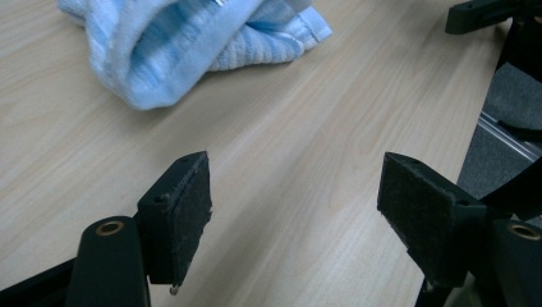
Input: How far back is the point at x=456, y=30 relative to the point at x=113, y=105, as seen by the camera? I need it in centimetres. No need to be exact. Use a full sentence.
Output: Behind the point at x=113, y=105, at a greater camera distance, sits the point at x=456, y=30, by 4 centimeters.
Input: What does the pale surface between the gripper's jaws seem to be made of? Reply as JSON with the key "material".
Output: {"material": "wood or wood-look laminate"}
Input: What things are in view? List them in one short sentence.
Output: There is a blue-and-white towel, a light wood-look tabletop, black gripper jaws, another black object at the top right and some dark grey floor.
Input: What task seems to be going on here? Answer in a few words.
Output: Handling or folding a towel
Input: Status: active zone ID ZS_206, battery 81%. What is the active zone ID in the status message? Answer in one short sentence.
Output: The active zone ID is ZS_206.
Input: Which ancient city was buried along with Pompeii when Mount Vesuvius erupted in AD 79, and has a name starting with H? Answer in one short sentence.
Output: The city was Herculaneum.
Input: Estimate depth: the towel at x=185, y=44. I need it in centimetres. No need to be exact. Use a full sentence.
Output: By my estimate, the towel at x=185, y=44 is 15 centimeters from the camera.
